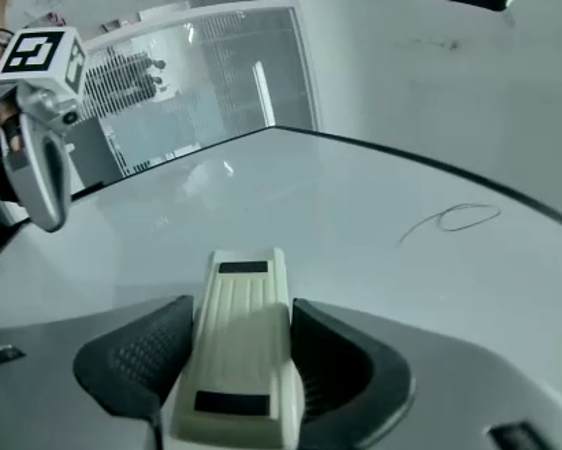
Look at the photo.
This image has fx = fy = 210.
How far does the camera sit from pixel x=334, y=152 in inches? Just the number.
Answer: 14.0
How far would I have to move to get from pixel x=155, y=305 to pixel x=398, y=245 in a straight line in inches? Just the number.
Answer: 8.3
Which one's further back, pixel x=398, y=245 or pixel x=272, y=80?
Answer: pixel x=272, y=80
